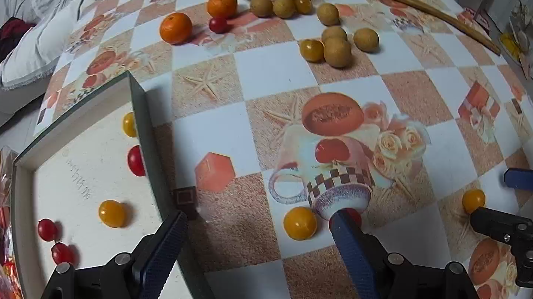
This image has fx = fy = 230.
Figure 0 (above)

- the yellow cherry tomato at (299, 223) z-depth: 13 cm
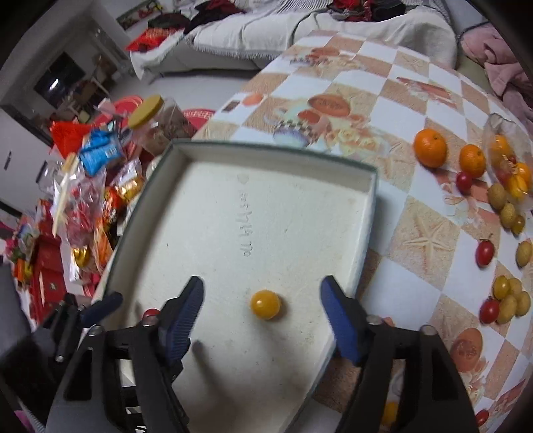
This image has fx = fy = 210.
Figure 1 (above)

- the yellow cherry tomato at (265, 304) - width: 2 cm
